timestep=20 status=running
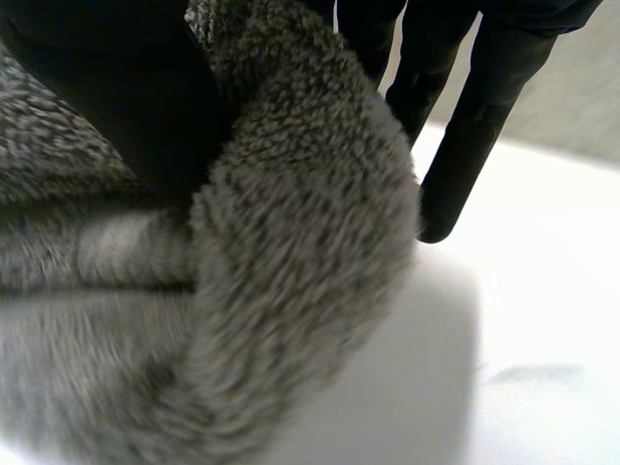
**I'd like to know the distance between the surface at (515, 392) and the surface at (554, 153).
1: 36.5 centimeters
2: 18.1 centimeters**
1

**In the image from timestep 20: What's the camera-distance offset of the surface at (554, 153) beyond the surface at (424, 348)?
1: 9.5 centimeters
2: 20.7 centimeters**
2

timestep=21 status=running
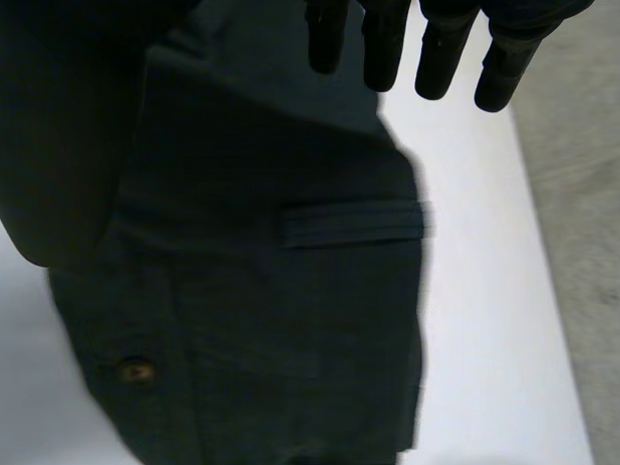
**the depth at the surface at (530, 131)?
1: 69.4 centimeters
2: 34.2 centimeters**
1

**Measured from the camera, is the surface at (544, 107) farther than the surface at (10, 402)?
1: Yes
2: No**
1

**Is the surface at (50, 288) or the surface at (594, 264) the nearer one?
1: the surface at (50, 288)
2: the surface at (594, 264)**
1

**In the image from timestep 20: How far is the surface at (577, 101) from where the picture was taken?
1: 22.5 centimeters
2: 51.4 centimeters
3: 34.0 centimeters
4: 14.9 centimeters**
2

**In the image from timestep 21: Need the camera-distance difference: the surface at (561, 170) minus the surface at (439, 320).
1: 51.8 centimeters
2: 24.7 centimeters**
2

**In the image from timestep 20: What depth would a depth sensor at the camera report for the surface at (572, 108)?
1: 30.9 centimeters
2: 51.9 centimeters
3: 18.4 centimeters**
2

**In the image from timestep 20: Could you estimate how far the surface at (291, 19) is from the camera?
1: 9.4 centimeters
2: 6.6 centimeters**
1

